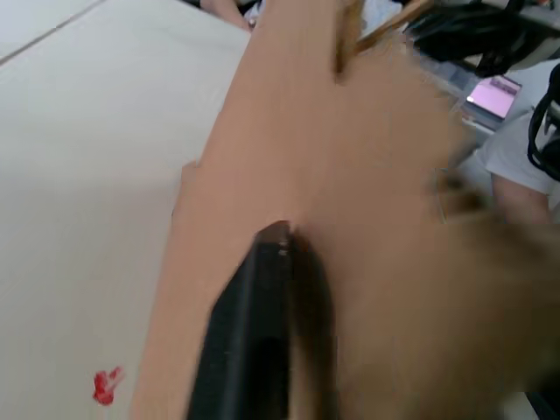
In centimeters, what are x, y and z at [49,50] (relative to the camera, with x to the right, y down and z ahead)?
(-18.8, -13.0, 28.1)

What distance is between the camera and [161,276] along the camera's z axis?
0.177 m

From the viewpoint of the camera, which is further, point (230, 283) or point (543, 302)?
point (230, 283)

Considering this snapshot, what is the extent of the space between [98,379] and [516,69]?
12.11 inches

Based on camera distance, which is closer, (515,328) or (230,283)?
(515,328)

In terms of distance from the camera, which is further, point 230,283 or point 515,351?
point 230,283

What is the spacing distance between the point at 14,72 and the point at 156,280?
0.195 m

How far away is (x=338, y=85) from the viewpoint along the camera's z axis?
82 mm

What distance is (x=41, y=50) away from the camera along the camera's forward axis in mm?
277

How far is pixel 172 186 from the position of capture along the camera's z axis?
0.228 m

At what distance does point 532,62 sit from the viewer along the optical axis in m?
0.239

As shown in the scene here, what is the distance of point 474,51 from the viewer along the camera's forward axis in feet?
0.786

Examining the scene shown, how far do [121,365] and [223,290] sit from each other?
0.320ft

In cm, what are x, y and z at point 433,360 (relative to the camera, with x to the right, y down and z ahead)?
(2.4, 2.4, 5.4)

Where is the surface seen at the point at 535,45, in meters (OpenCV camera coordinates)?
(0.172, -0.110, 0.232)

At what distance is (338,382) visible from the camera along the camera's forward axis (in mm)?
64

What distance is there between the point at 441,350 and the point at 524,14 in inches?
10.34

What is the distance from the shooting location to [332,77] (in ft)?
0.278

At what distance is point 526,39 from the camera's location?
0.764ft
